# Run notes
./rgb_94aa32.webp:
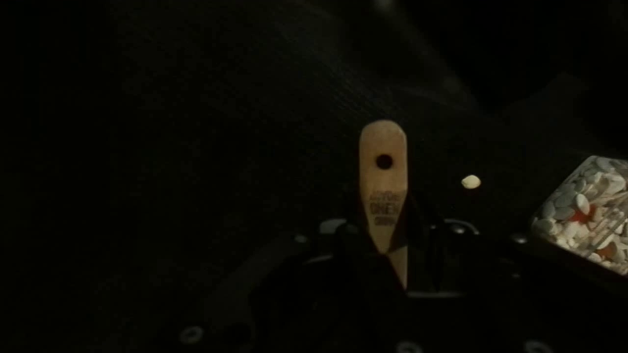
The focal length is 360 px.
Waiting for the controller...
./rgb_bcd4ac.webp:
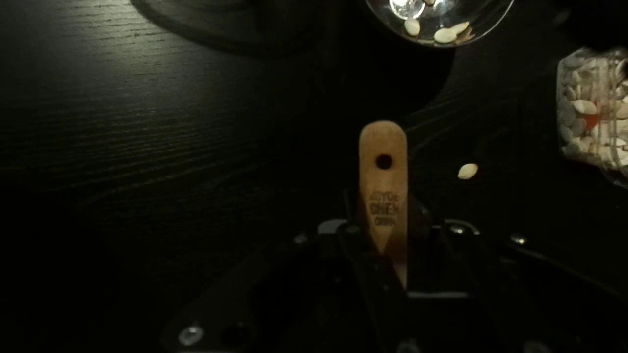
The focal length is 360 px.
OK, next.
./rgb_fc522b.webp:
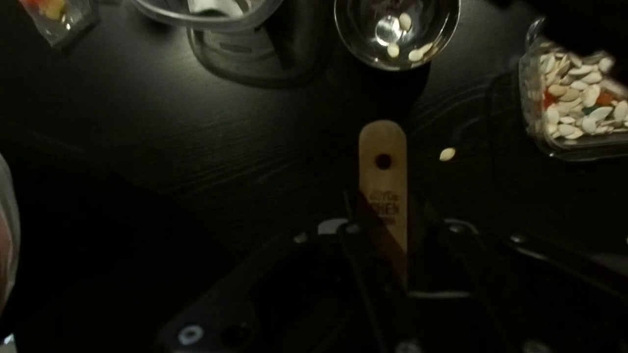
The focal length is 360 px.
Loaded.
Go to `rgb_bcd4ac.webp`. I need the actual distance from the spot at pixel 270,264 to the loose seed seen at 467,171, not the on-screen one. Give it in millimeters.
Roughly 261 millimetres in a straight line.

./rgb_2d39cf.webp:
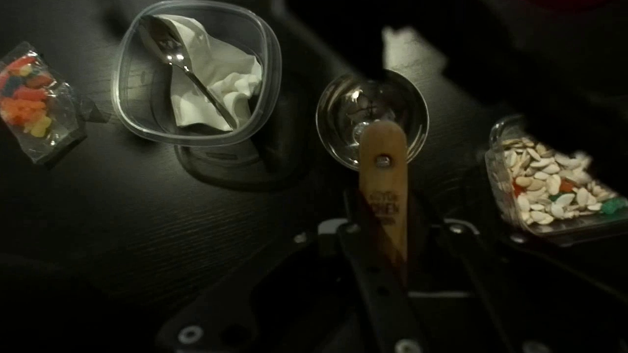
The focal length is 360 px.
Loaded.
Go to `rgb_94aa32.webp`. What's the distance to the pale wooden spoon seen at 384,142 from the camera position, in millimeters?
About 151 millimetres from the camera.

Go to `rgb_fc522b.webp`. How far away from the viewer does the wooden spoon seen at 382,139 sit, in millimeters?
It's about 149 millimetres away.

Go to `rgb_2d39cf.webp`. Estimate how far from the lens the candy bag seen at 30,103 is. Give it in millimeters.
Roughly 438 millimetres.

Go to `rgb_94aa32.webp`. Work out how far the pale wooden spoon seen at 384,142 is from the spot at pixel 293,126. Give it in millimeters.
Around 115 millimetres, point to point.

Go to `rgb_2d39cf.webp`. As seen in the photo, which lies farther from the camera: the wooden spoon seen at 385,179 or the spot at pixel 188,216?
That's the spot at pixel 188,216.

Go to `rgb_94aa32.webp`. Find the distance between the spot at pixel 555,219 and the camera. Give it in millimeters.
Somewhere near 333 millimetres.

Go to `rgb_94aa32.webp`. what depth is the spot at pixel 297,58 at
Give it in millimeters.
238 millimetres or so.

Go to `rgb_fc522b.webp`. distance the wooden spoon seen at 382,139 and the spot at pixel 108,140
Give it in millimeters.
My estimate is 410 millimetres.

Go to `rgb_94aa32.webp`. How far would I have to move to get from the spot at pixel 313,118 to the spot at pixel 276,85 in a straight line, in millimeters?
Around 35 millimetres.

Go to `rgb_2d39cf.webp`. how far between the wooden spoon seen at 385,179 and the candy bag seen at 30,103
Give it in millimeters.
The distance is about 483 millimetres.

